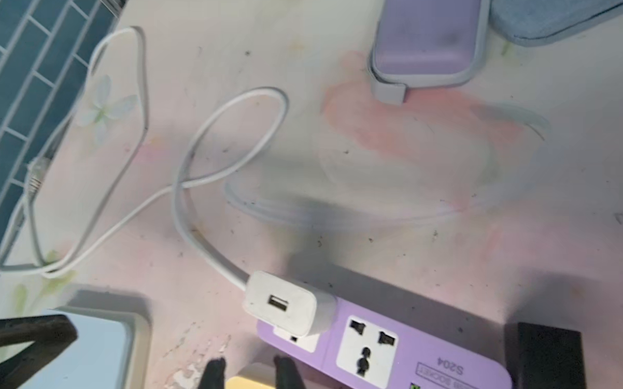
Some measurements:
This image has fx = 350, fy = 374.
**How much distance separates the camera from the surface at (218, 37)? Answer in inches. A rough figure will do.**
17 in

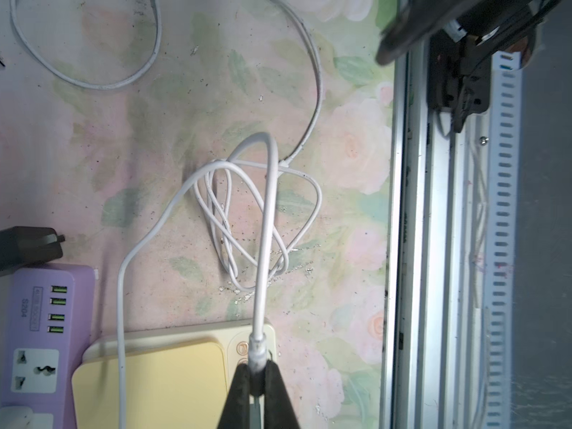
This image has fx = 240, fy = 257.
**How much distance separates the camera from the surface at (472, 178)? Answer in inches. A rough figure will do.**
12 in

